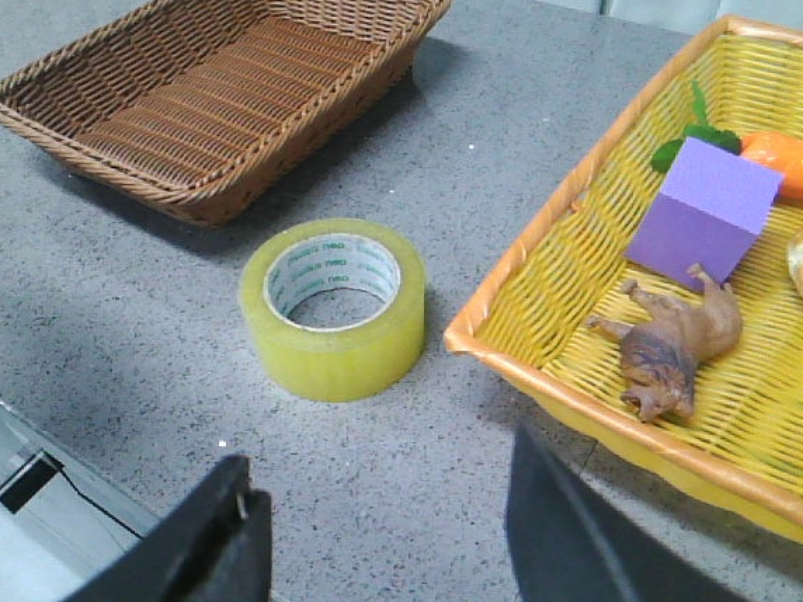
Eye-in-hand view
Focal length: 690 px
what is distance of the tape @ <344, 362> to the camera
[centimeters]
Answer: It's 38.1 centimeters away.
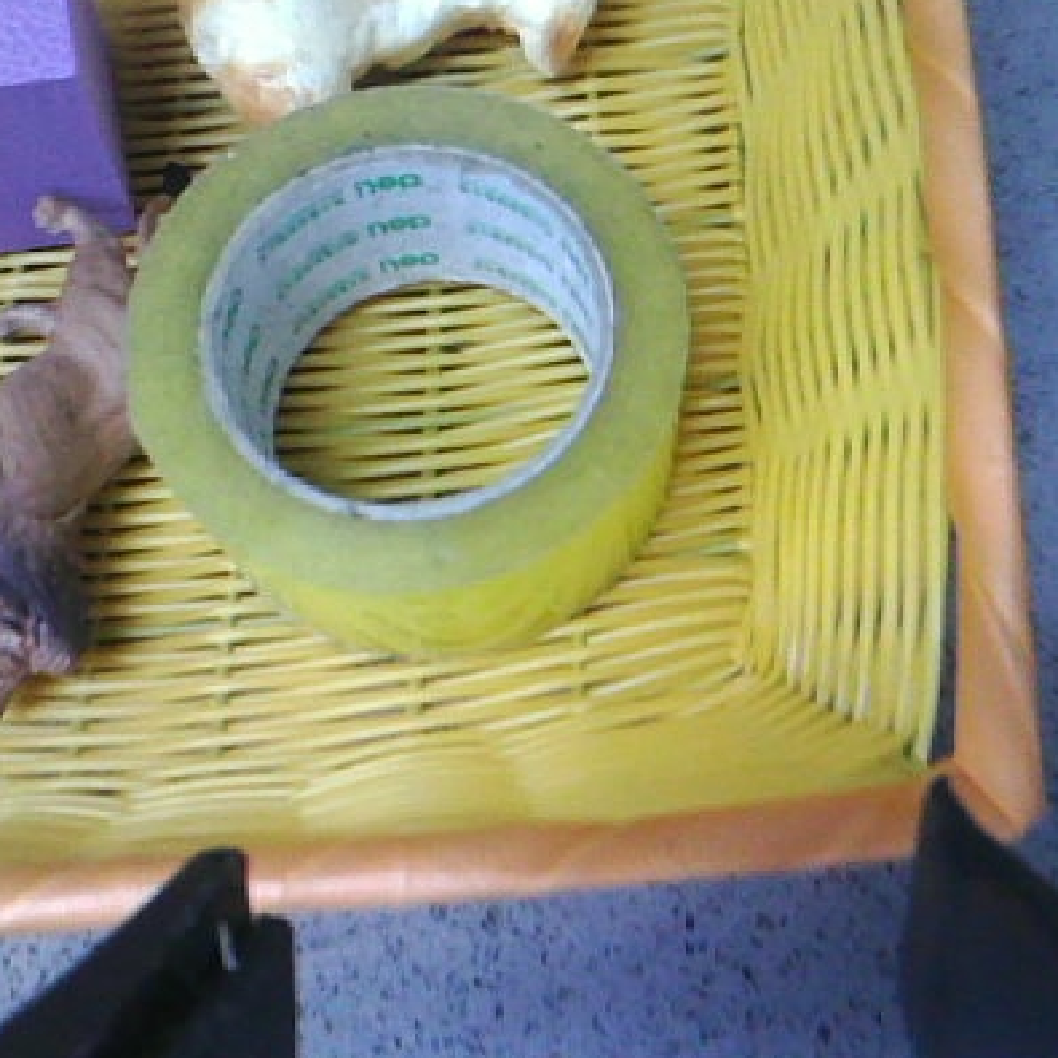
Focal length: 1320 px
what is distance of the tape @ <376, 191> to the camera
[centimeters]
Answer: It's 28.2 centimeters away.
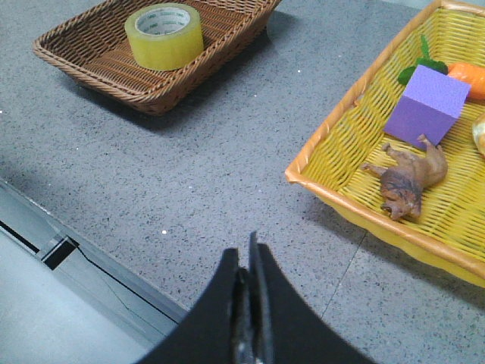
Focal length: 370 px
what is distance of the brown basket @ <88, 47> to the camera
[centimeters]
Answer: It's 58.5 centimeters away.
